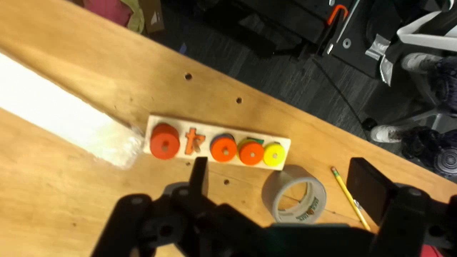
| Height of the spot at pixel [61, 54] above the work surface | 0.0 centimeters |
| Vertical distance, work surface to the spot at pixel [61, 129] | 2.4 centimeters |
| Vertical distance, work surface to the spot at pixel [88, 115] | 2.3 centimeters |
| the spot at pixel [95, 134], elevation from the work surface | 2.1 centimeters |
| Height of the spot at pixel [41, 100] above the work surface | 2.8 centimeters |
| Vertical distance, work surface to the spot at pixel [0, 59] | 3.5 centimeters |
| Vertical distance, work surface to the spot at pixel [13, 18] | 0.0 centimeters |
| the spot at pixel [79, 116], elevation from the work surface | 2.4 centimeters |
